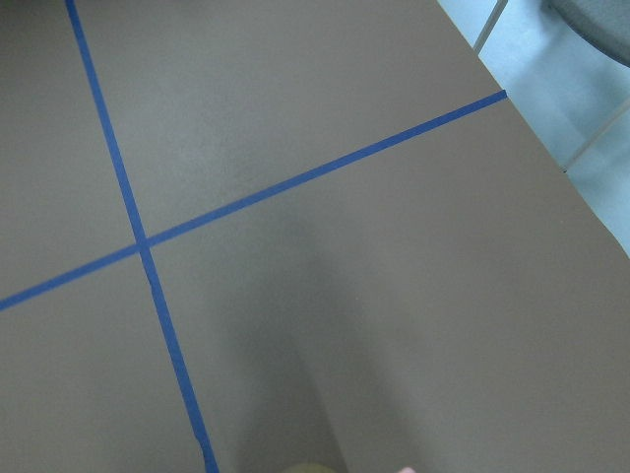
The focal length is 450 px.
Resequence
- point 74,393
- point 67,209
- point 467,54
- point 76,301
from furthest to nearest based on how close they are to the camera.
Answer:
point 467,54 > point 67,209 > point 76,301 > point 74,393

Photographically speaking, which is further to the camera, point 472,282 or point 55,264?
point 55,264

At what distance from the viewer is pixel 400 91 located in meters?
0.485

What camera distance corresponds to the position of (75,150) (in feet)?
1.577

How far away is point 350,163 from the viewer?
457 millimetres

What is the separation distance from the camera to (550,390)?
0.369m

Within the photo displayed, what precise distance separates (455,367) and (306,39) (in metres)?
0.381

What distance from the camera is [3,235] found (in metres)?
0.450

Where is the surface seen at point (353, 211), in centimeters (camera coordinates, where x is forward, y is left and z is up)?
(43.7, -3.6, 2.3)

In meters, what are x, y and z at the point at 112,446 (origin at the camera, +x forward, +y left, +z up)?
(0.373, 0.167, -0.174)

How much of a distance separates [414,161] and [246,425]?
0.946 feet

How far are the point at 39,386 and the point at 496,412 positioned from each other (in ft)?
1.267

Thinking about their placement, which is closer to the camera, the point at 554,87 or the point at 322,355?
the point at 322,355

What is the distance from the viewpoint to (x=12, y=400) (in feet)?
1.282

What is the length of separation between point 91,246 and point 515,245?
15.74 inches

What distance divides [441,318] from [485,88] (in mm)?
253

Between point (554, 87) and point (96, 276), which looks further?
point (554, 87)

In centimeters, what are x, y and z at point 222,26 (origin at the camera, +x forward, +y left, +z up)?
(53.2, 10.9, 24.4)

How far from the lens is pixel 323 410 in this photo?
374 millimetres

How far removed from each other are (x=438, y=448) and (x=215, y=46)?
1.536ft

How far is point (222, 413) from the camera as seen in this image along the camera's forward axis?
0.377 m

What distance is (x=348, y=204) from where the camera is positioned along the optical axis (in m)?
0.440

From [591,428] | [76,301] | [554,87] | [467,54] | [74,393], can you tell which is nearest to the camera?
[591,428]
